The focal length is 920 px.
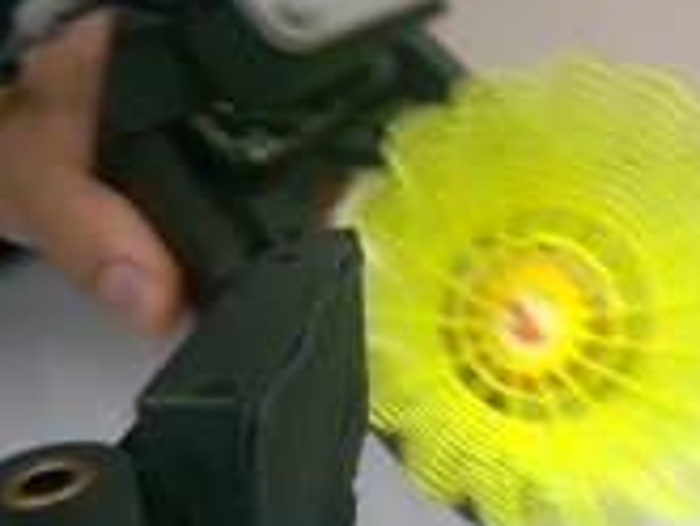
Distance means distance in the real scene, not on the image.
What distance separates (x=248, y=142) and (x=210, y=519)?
13.5 centimetres

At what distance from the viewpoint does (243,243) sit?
201 millimetres

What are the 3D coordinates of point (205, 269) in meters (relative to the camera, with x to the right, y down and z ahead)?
(-0.028, 0.001, 0.196)

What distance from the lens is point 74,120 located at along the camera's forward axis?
219 mm

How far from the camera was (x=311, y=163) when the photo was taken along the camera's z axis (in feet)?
0.69

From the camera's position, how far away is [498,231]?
0.15 m

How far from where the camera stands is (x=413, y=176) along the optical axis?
0.494ft

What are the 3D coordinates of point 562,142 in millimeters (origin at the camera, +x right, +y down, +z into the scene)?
(35, -20, 147)

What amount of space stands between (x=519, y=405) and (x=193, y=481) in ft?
0.29

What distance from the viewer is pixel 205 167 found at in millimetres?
201

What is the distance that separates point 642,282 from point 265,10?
3.01 inches

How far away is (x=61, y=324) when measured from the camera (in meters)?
0.32

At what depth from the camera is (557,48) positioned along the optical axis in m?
0.33

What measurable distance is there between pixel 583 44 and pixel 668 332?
8.21 inches

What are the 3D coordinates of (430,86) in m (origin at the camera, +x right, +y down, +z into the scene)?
(0.019, -0.041, 0.215)

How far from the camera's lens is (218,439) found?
0.222ft
